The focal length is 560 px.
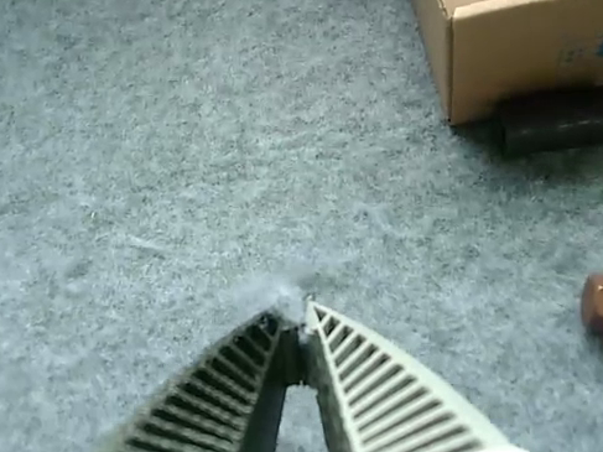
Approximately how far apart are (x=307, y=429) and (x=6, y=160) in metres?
0.163

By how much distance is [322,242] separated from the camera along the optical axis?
18.5cm

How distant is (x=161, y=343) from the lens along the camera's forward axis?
0.602 ft

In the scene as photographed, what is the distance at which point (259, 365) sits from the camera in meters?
0.107

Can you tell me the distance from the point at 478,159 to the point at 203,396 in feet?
0.419

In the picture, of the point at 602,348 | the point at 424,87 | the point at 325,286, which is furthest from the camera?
the point at 424,87

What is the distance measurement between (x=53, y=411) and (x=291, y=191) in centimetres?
10.4

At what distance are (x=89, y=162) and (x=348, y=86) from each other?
0.342ft

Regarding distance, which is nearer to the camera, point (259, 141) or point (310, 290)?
point (310, 290)

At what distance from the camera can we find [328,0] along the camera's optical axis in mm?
228

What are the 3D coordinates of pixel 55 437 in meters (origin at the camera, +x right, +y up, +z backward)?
(-0.077, -0.066, -0.179)

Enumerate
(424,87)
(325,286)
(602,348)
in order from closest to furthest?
(602,348), (325,286), (424,87)

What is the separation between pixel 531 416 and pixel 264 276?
9.0 centimetres

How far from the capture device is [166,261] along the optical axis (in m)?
0.196

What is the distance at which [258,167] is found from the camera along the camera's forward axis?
203 mm

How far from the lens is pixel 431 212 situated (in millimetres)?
180

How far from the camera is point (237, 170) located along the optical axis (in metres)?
0.204

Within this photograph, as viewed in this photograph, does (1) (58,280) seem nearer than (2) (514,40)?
No

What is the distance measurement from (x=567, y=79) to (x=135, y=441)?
15.9 cm

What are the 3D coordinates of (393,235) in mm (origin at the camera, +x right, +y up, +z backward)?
(30, -3, -180)

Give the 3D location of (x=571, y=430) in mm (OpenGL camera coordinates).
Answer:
(72, -55, -146)

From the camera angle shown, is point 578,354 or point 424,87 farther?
point 424,87

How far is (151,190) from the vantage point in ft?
0.688
